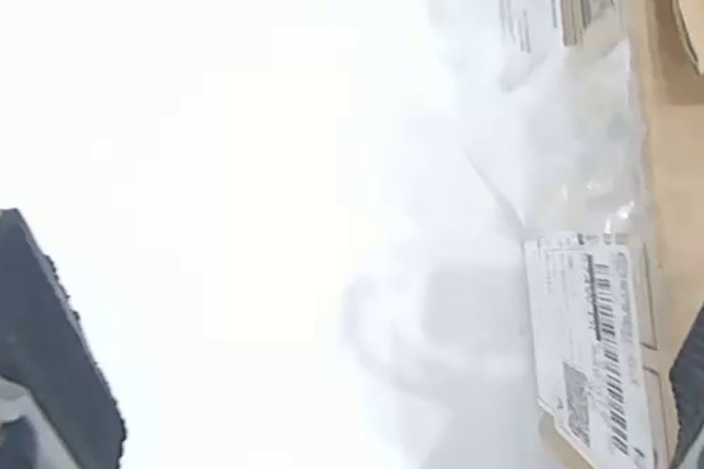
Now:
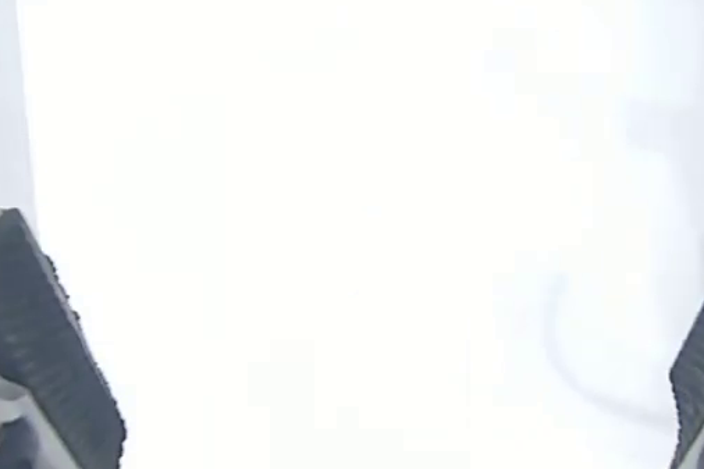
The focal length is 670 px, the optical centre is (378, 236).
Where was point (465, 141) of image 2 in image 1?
[207, 226]
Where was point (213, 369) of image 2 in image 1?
out of view
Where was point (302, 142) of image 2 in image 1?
[44, 194]
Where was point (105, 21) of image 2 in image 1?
out of view
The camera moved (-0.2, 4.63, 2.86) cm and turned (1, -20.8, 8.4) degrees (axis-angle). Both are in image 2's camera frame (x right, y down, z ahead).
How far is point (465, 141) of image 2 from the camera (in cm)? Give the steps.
In image 1: (207, 226)
Lens distortion: small
Corrected for the turn = (207, 226) rotated by (-1, 20.8, -8.4) degrees = (454, 245)
Shift in y = 245 - 141 = 104 px
Pixels from centre = 245 - 236 = 9 px
Depth = (focal length × move down - pixels from centre × move ahead) / shift = (670 × 4.63 - 9 × 2.86) / 104 = (3102.1 - 25.74) / 104 = 3076.36 / 104 = 29.6 cm
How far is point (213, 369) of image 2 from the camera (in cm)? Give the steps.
In image 1: out of view, so can't triangulate
Depth by eye ≈ 34.5 cm
